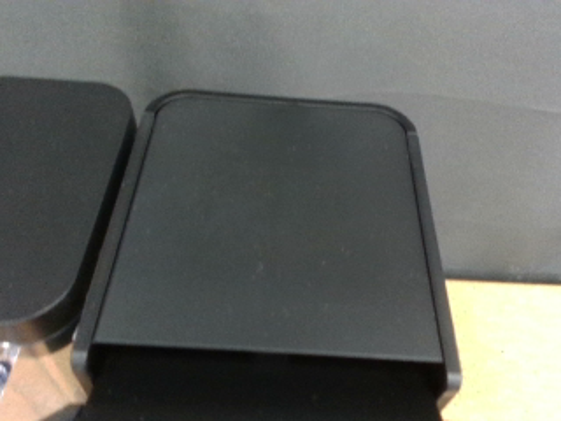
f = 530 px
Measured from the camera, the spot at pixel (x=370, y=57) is 15.9 in away.
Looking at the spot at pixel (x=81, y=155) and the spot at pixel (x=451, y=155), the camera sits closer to the spot at pixel (x=81, y=155).
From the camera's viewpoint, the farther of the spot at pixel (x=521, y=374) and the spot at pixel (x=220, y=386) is the spot at pixel (x=521, y=374).
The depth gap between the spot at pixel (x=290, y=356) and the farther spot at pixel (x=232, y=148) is 2.2 in.
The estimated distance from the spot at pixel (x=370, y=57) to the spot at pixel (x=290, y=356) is 11.5 in.
